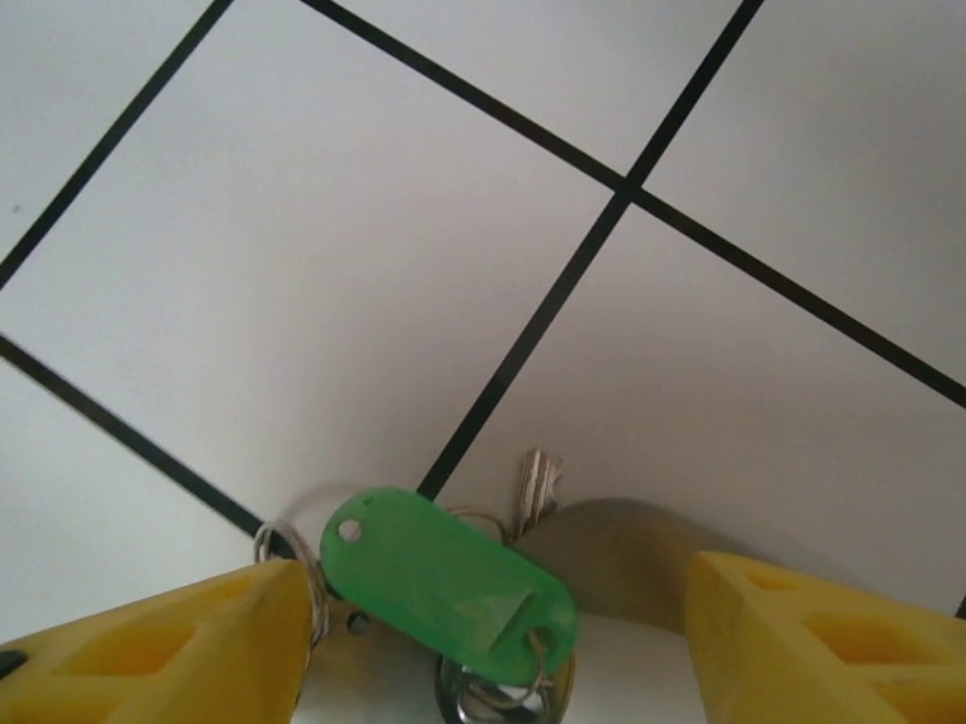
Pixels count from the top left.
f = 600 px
> Guess how far the keys at (444, 582) is from the lens. A rough figure will do. Use a full sentence.
In camera coordinates, the keys at (444, 582) has a depth of 10 cm.
